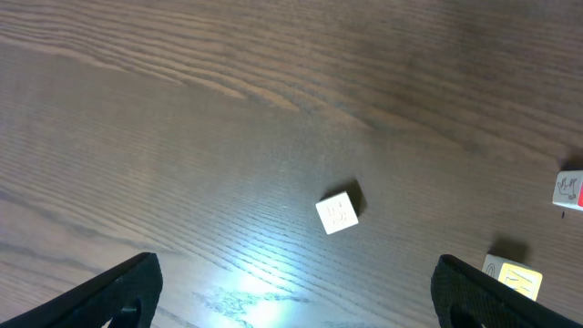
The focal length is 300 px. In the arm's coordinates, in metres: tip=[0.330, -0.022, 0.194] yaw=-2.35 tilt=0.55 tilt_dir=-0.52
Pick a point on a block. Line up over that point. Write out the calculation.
Block: pixel (337, 213)
Spot straight below the gripper: (322, 215)
Offset right in the image ≈ 0.013 m
Offset up in the image ≈ 0.003 m
Image right, in the arm's axes = (cos(yaw), sin(yaw)) = (cos(-2.35), sin(-2.35)) = (-0.703, -0.711)
Image up, in the arm's axes = (-sin(yaw), cos(yaw)) = (0.711, -0.703)
Move = offset right × image right + offset up × image up = 0.013 × (-0.703, -0.711) + 0.003 × (0.711, -0.703) = (-0.007, -0.011) m
New position = tip + move = (0.330, -0.022) + (-0.007, -0.011) = (0.323, -0.033) m
Length of the move = √((-0.007)² + (-0.011)²) = 0.013 m
Lined up before the move (within 0.02 m)? 0.013 < 0.02, so yes
